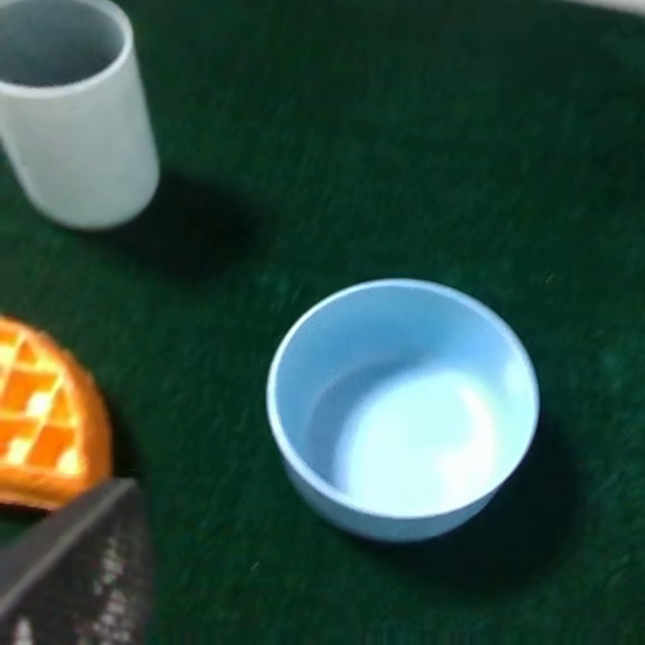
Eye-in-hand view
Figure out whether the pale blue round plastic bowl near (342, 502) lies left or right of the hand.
Left.
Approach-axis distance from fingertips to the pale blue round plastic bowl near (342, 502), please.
About 17.1 centimetres.
